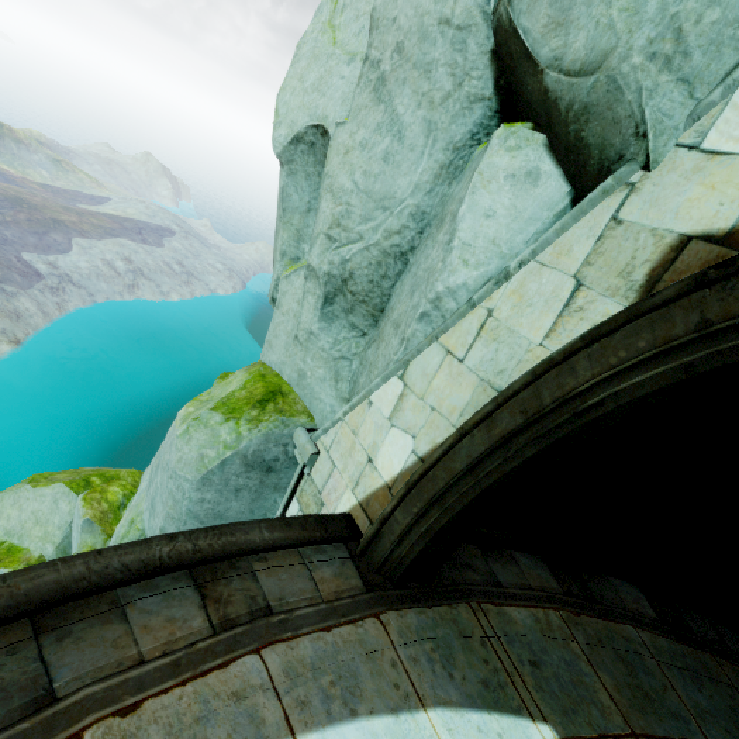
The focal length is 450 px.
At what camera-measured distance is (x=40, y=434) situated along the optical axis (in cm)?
2434

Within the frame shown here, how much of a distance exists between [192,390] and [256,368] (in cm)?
3506

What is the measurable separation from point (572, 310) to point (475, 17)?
2.46 meters

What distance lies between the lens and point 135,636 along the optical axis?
250 centimetres

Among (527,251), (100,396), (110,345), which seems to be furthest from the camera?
(110,345)

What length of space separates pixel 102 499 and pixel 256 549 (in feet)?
20.9

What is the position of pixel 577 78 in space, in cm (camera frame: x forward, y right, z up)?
(266, 117, 164)

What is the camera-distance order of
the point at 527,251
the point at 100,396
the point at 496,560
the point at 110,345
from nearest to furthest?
the point at 527,251
the point at 496,560
the point at 100,396
the point at 110,345

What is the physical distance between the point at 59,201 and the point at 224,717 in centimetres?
5966

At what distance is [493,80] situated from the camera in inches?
140

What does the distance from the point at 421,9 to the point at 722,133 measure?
9.03 ft

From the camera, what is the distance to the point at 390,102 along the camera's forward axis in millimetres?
4239

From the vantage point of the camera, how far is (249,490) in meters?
5.74

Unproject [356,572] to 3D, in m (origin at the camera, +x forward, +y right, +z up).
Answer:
(3.67, -0.11, -1.68)

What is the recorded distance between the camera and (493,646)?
360 cm

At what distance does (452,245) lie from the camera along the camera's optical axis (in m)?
3.39

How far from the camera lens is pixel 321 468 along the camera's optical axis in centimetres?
469

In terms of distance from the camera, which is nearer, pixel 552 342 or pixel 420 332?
pixel 552 342

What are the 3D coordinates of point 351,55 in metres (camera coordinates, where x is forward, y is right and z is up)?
(5.27, -0.22, 3.58)

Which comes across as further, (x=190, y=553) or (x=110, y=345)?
(x=110, y=345)

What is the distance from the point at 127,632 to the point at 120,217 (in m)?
59.1

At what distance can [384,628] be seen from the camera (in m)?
3.30
